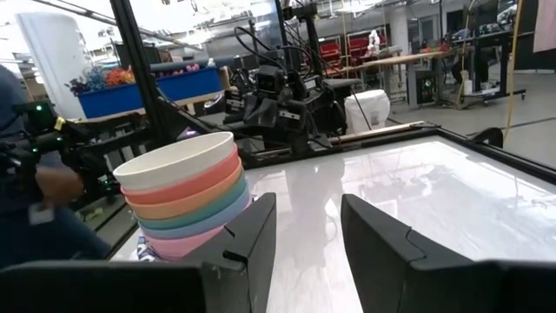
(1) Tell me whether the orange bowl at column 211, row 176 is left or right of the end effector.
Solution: From what I can see, left.
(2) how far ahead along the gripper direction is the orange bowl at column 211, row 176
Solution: 18.6cm more.
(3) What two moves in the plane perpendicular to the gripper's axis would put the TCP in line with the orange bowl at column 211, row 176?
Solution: The gripper should go 8.4cm left and 7.2cm down.
